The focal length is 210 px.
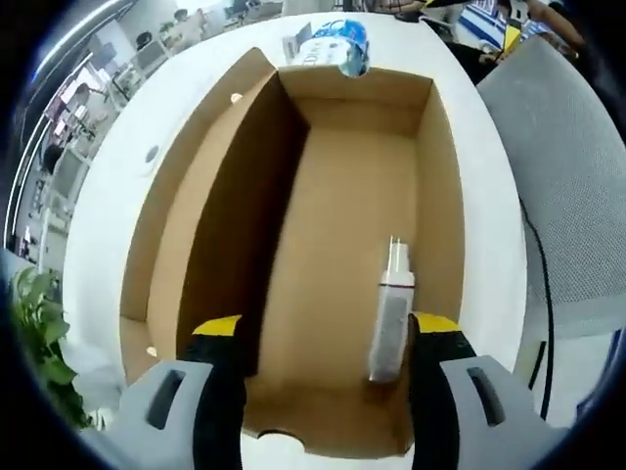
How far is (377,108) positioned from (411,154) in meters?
0.064

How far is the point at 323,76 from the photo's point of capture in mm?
159

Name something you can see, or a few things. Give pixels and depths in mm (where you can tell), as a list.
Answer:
- lid [192, 196]
- open shoe box [293, 196]: 207 mm

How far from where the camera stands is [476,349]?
14.0 cm

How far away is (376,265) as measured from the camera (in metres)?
0.178

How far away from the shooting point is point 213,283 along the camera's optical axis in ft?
0.411

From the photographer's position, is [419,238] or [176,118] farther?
[176,118]

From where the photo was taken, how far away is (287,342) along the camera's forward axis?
0.541 ft

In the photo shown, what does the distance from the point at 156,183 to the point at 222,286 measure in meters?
0.177

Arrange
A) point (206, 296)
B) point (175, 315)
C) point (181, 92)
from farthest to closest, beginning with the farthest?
1. point (181, 92)
2. point (206, 296)
3. point (175, 315)

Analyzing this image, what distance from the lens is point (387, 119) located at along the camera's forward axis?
7.77 inches

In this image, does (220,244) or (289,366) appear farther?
(289,366)

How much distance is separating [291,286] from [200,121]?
25.8cm

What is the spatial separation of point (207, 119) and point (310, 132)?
0.157 meters

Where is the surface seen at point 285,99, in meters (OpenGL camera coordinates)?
(-0.038, 0.132, -0.183)

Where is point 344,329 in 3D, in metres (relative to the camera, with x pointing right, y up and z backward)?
(0.020, -0.089, -0.164)

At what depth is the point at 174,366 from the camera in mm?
52

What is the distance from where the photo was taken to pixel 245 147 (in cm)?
14.4
